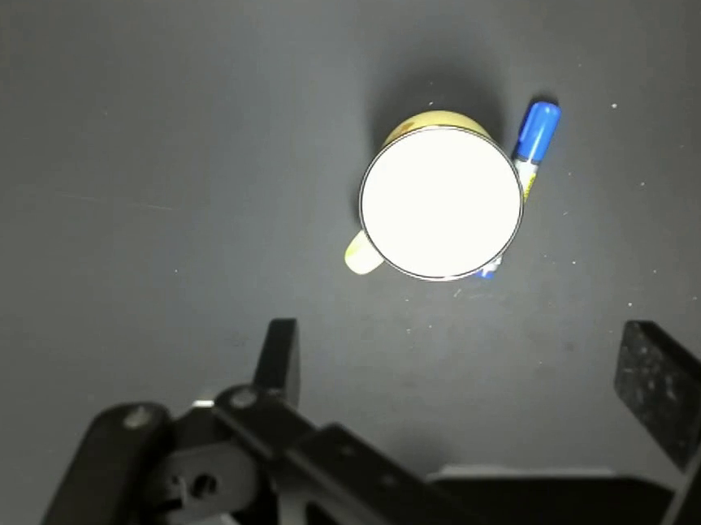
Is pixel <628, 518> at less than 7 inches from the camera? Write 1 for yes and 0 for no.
1

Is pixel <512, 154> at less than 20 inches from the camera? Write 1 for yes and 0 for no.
1

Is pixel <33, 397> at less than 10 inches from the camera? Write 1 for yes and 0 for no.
0

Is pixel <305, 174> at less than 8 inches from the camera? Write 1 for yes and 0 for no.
0

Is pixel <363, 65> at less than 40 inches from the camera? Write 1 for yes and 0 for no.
1

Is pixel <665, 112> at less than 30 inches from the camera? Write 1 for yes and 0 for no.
1

